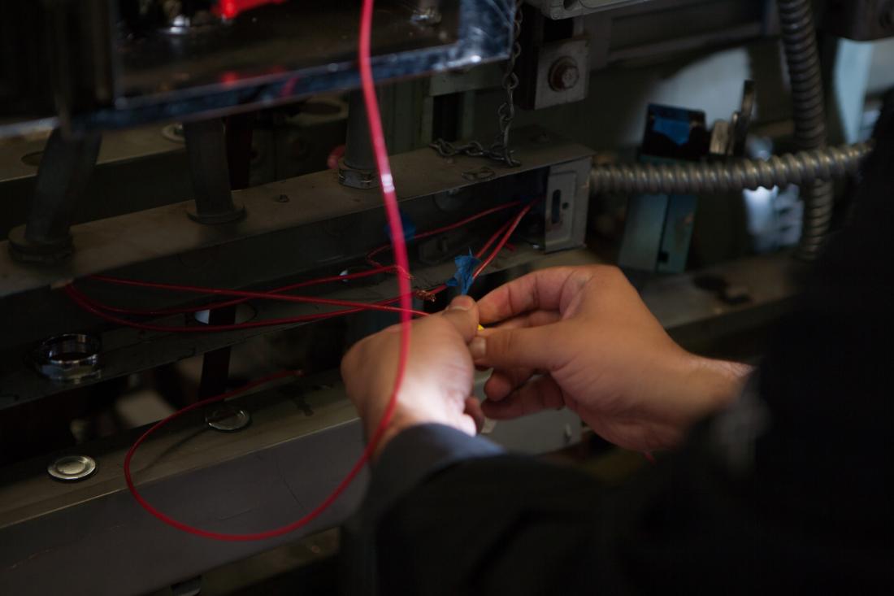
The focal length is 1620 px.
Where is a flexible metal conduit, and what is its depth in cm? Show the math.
Location: (730, 171)
Opposite edges: (590, 185), (869, 150)
Span in pixels = √((869 − 590)² + (185 − 150)²) = 281 px
True span ≈ 23.7 cm
Distance from the camera = focal length × true span ÷ span in pixels = 1620 × 23.7 ÷ 281 = 136.6 cm
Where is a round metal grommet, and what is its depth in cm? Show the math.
Location: (69, 357)
Opposite edges: (33, 361), (98, 354)
Span in pixels = √((98 − 33)² + (361 − 354)²) = 65 px
True span ≈ 4.5 cm
Distance from the camera = focal length × true span ÷ span in pixels = 1620 × 4.5 ÷ 65 = 112.2 cm
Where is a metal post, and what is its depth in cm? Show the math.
Location: (55, 197)
Opposite edges: (30, 261), (80, 132)
Span in pixels = √((80 − 30)² + (261 − 132)²) = 138 px
True span ≈ 8.9 cm
Distance from the camera = focal length × true span ÷ span in pixels = 1620 × 8.9 ÷ 138 = 104.5 cm
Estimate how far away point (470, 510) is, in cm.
88.1
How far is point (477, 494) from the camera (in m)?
0.887
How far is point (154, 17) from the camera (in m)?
1.003
